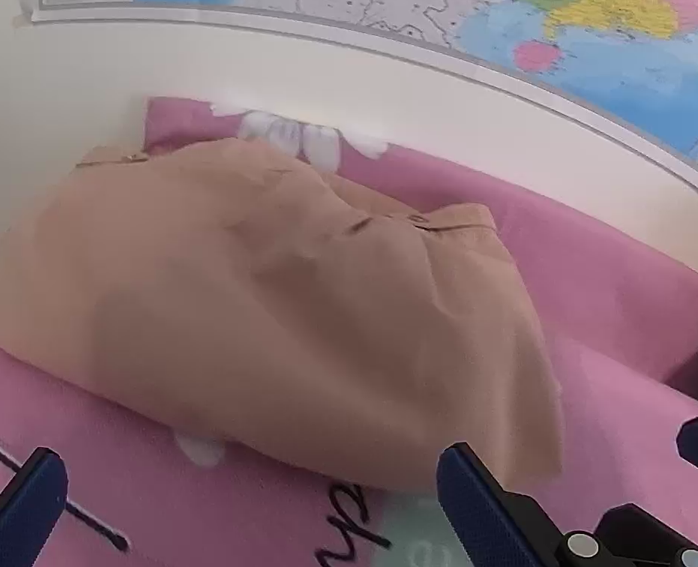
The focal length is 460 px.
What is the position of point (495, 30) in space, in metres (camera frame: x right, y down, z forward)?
(0.117, -0.185, 0.292)

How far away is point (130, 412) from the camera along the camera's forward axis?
196 millimetres

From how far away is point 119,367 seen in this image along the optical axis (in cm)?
18.7

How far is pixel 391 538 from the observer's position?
18.1cm

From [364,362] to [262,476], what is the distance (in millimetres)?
69

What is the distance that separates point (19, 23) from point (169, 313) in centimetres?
45.9

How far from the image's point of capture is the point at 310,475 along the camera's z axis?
197mm

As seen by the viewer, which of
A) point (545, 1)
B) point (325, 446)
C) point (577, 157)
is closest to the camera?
point (325, 446)

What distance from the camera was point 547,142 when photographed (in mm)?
329

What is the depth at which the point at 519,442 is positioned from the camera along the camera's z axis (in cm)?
20.1

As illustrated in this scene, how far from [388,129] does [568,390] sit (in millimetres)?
237

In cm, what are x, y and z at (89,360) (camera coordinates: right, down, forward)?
(-12.1, 3.5, 18.9)

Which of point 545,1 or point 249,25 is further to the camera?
point 249,25

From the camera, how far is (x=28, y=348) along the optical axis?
192 millimetres

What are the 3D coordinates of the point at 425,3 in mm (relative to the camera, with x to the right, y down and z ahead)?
(67, -207, 295)

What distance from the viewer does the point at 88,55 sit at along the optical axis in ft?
1.22

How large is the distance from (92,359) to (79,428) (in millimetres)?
34

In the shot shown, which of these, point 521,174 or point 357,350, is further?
point 521,174

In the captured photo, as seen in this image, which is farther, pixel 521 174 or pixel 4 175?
pixel 4 175

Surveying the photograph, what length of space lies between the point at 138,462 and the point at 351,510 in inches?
3.86

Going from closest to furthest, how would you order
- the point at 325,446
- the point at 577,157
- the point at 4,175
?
the point at 325,446
the point at 577,157
the point at 4,175

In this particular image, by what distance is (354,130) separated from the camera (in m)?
0.36

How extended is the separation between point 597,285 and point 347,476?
0.972 ft
